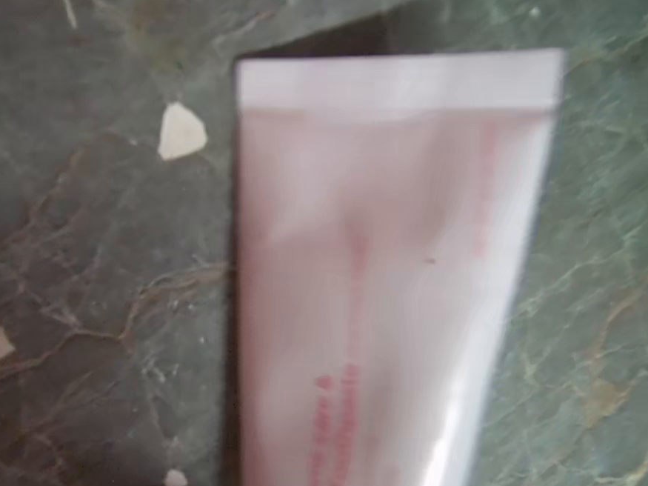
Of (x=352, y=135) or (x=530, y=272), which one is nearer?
(x=352, y=135)

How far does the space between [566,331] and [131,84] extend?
0.356 ft

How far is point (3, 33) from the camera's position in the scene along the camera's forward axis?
0.247 feet

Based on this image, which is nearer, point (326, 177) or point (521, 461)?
point (326, 177)

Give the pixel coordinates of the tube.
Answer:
(383, 331)

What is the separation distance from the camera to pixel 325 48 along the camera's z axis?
0.318 feet

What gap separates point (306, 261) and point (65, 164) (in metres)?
0.044

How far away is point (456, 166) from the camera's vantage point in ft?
0.286

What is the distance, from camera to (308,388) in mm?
87

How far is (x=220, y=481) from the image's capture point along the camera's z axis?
0.321ft

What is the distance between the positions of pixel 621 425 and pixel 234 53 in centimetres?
12.8

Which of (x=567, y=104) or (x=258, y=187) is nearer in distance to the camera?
(x=258, y=187)

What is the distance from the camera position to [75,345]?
0.084 metres

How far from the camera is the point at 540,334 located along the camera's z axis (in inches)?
4.94

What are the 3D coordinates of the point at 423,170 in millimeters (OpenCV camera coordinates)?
(15, -10, 88)

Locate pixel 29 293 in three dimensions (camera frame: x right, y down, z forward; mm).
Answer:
(-52, 8, 80)

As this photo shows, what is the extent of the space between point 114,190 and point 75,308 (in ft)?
0.069

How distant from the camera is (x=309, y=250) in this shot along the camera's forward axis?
8.9cm
